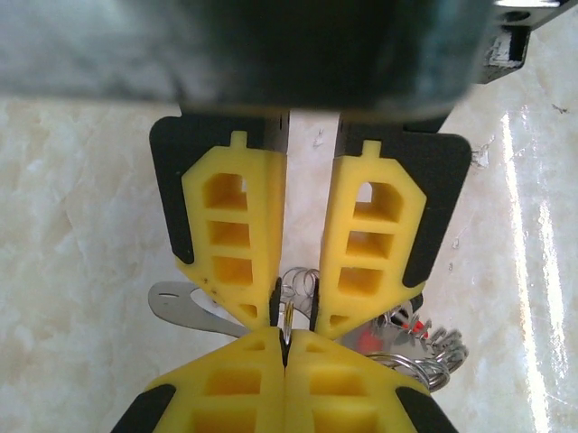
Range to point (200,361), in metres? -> 0.074m
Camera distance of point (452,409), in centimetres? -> 23.0cm
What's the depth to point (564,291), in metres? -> 0.224m
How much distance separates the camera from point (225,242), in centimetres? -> 9.3cm
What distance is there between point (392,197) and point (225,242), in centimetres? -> 4.3cm
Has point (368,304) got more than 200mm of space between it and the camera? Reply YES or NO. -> NO
